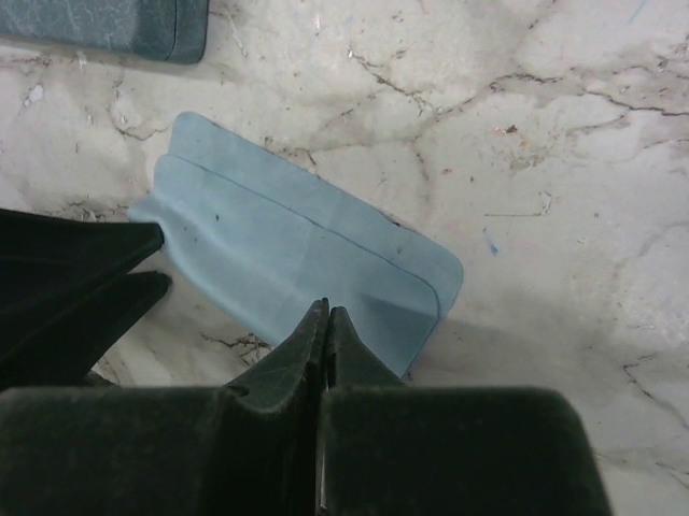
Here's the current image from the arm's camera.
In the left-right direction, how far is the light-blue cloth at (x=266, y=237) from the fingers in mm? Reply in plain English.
Estimate: 28 mm to the left.
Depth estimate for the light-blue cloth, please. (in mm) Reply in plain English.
Roughly 177 mm from the viewpoint.
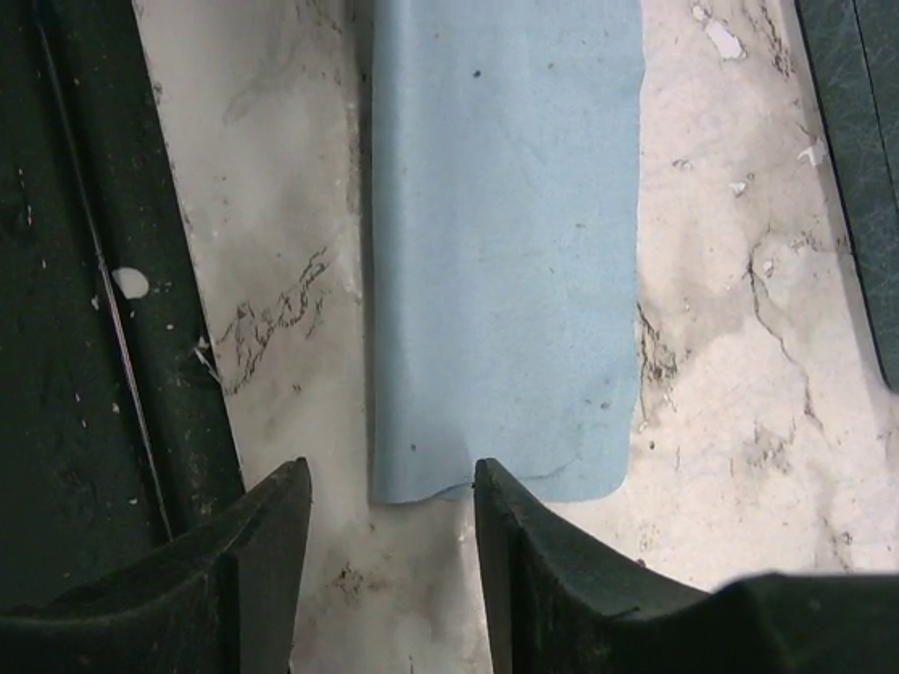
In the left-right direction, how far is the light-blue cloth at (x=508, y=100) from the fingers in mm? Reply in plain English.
Estimate: 31 mm to the right.
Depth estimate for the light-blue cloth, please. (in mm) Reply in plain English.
Roughly 164 mm from the viewpoint.
